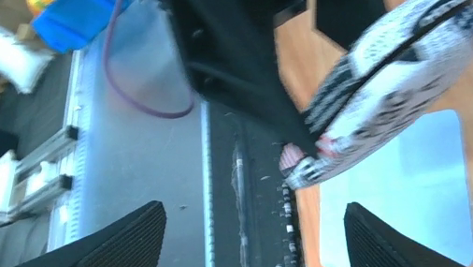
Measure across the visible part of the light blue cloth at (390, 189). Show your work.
Physical span ≈ 13.9 cm
Endpoints: (320, 191), (468, 187)
Span in pixels = √((468 - 320)² + (191 - 187)²) = 148 px
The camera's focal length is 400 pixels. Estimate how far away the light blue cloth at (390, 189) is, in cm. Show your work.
Depth = focal length · physical span / span in pixels = 400 · 13.9 / 148 = 37.6 cm
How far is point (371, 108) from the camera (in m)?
0.140
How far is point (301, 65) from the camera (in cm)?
47.9
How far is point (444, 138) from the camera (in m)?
0.347
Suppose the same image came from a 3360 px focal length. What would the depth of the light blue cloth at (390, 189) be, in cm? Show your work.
Depth = focal length · physical span / span in pixels = 3360 · 13.9 / 148 = 315.6 cm
